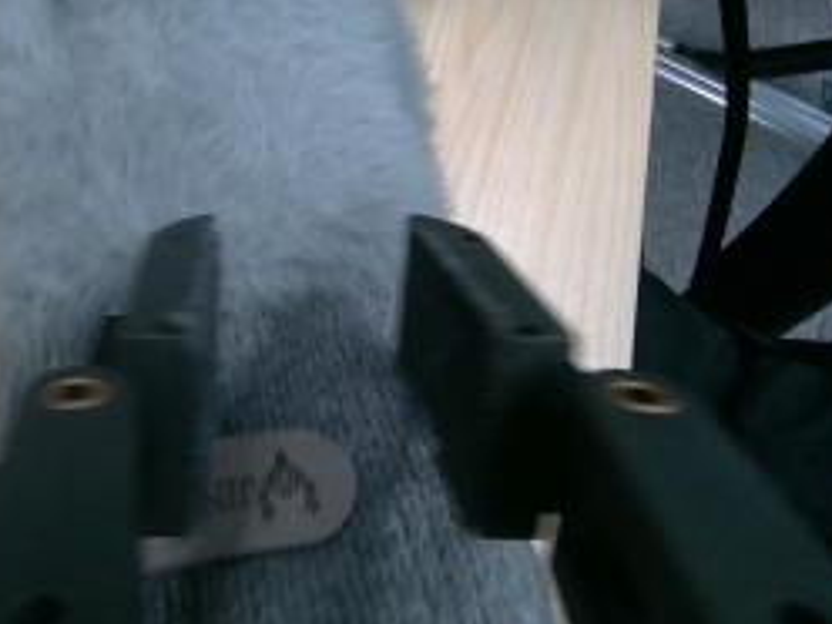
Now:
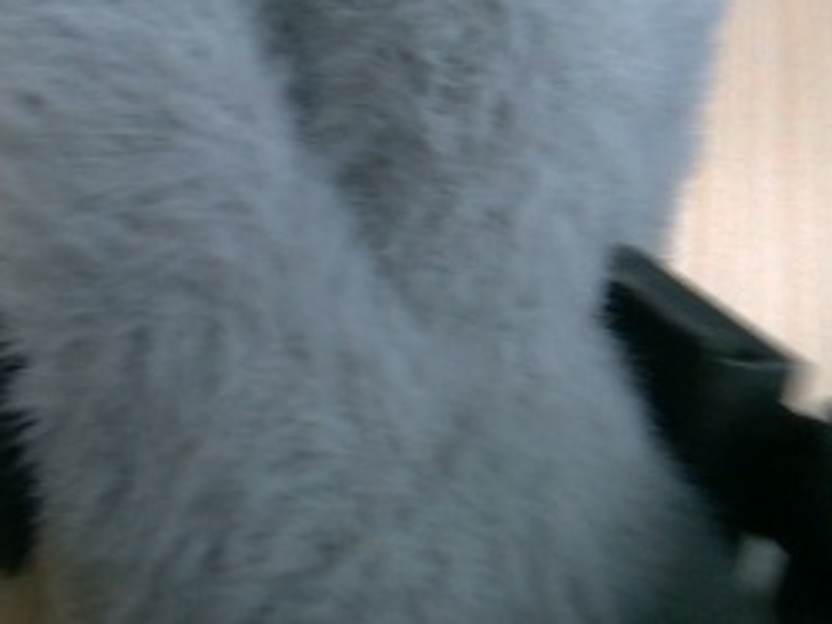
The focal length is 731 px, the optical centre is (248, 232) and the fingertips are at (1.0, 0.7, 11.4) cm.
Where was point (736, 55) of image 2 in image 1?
[536, 84]
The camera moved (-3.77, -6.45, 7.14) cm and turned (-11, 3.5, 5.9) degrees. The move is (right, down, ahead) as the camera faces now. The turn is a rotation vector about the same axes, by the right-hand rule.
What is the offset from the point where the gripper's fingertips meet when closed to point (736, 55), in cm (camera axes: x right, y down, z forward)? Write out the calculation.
In image 1: (536, 84)
Lens distortion: small
Without the rotation = (536, 84) rotated by (11, -3.5, -5.9) degrees = (477, -93)
Parallax in x = 477 − 736 = -259 px
Pixels from centre = 477 − 248 = 229 px
Depth = (focal length × move right − pixels from centre × move ahead) ÷ parallax = (731 × (-3.77) − 229 × 7.14) ÷ (-259) = (-2755.87 − 1635.06) ÷ (-259) = -4390.93 ÷ (-259) = 17.0 cm
Right of the camera ≈ 11.5 cm
Down from the camera ≈ -4.2 cm
From the fingertips = (right, down, depth) − fingertips = (11.5, -4.2, 17.0) − (1.0, 0.7, 11.4) = (10.5, -4.9, 5.6) cm
Would closing now pinch that exact spot? no
